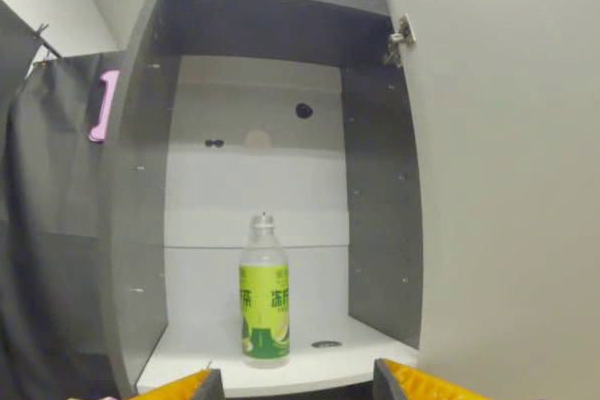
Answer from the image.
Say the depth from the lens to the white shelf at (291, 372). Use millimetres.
354 millimetres or so.
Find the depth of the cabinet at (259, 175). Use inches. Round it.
About 25 inches from the camera.
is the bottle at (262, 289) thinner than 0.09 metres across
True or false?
true
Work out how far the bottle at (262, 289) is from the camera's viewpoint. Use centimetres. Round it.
About 37 centimetres from the camera.
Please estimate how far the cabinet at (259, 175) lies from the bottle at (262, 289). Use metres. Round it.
Best guess: 0.33 metres.
